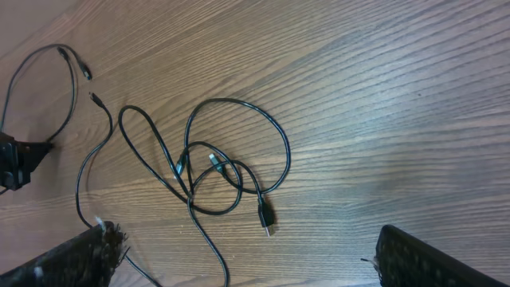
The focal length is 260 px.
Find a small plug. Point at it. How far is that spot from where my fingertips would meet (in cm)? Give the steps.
Where the fingertips would meet: at (252, 237), depth ≈ 9.5 cm
Small plug: at (266, 214), depth ≈ 34.3 cm
Forward = object depth − fingertip depth = 34.3 − 9.5 = 24.8 cm
Right of the fingertips ≈ 1.8 cm
Down from the fingertips ≈ 6.1 cm
Distance = √(forward² + right² + down²) = √(24.8² + 1.8² + 6.1²) = 25.6 cm
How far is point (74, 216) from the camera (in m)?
0.537
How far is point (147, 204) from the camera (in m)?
0.445
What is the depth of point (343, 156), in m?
0.306
